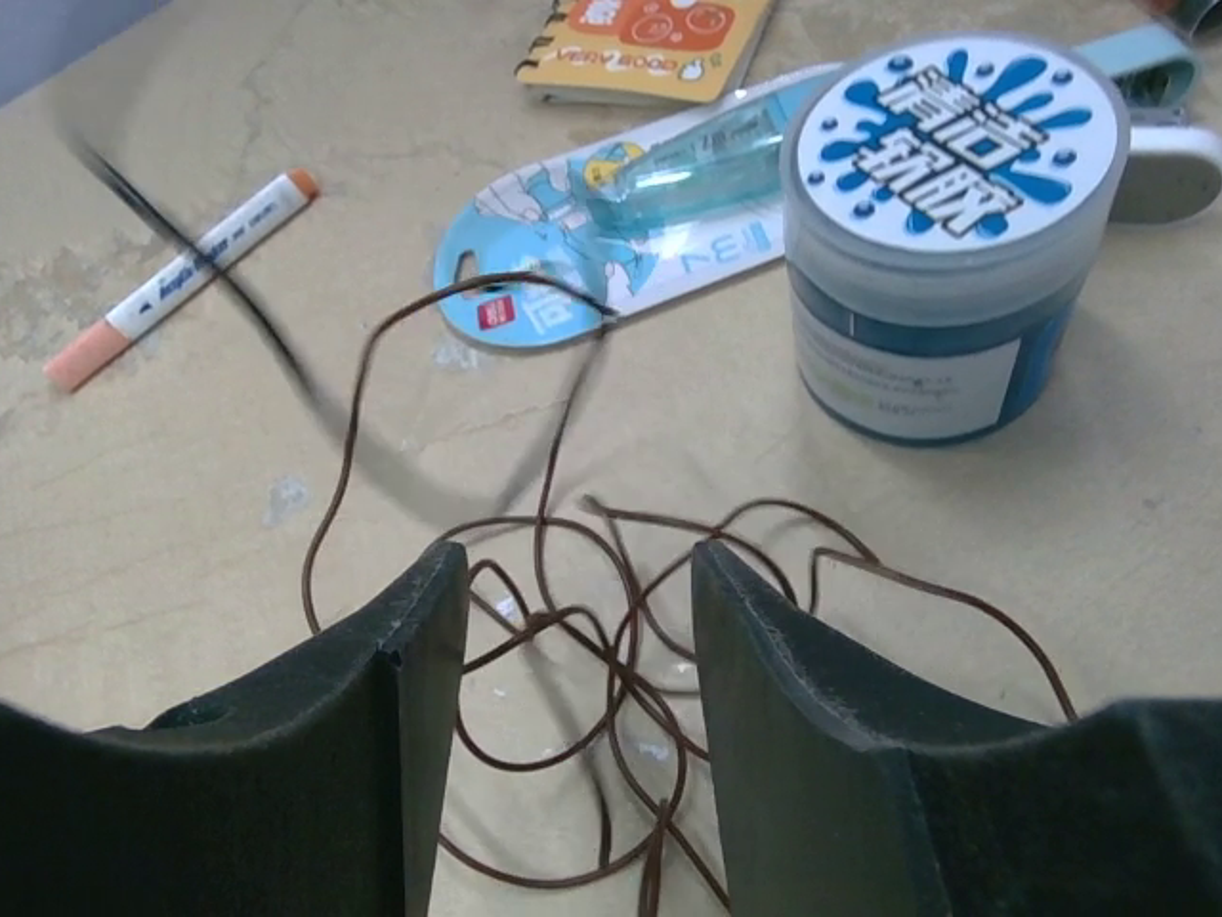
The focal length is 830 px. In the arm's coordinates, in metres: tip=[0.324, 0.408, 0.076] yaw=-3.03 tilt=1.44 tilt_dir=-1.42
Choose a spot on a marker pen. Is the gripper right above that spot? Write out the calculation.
Marker pen: at (287, 195)
Where the gripper would land: (652, 663)
Error right in the picture ≈ -0.131 m
Error up in the picture ≈ 0.190 m
Picture right, in the arm's axes = (cos(yaw), sin(yaw)) = (cos(-3.03), sin(-3.03)) = (-0.994, -0.111)
Picture up, in the arm's axes = (-sin(yaw), cos(yaw)) = (0.111, -0.994)
Move = error right · picture right + error up · picture up = -0.131 · (-0.994, -0.111) + 0.190 · (0.111, -0.994) = (0.151, -0.174) m
Goal = tip + move = (0.324, 0.408) + (0.151, -0.174) = (0.475, 0.234) m
Length of the move = √(0.151² + (-0.174)²) = 0.230 m
Lined up (within 0.02 m)? 0.230 ≥ 0.02, so no
